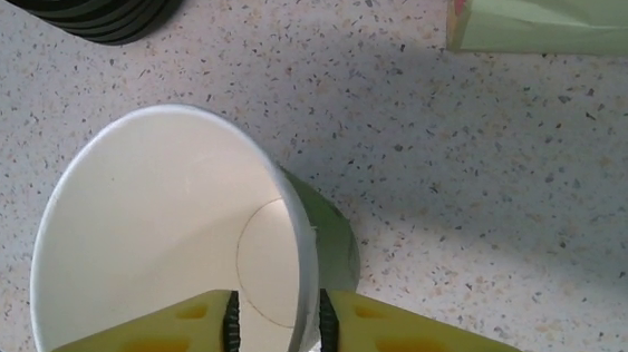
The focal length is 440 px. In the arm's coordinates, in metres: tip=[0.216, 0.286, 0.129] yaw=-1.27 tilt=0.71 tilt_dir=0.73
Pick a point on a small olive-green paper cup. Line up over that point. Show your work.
Small olive-green paper cup: at (171, 235)
Where the gripper would land: (361, 266)
Error right in the picture: about -0.059 m
Error up in the picture: about 0.015 m
Picture right, in the arm's axes = (cos(yaw), sin(yaw)) = (cos(-1.27), sin(-1.27)) = (0.296, -0.955)
Picture up, in the arm's axes = (-sin(yaw), cos(yaw)) = (0.955, 0.296)
Move = error right * picture right + error up * picture up = -0.059 * (0.296, -0.955) + 0.015 * (0.955, 0.296) = (-0.003, 0.061) m
Goal = tip + move = (0.216, 0.286) + (-0.003, 0.061) = (0.213, 0.347) m
Distance to move = sqrt((-0.003)^2 + 0.061^2) = 0.061 m
Lined up to begin with (within 0.02 m)? 0.061 >= 0.02, so no
